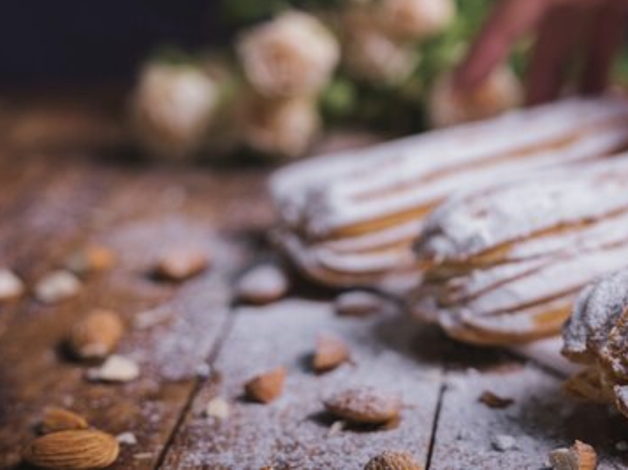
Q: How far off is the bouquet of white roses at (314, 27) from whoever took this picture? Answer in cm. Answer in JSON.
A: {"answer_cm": 80.4}
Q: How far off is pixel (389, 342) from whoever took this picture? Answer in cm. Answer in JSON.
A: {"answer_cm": 61.7}
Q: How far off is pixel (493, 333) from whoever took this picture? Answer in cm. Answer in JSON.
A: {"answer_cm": 59.4}
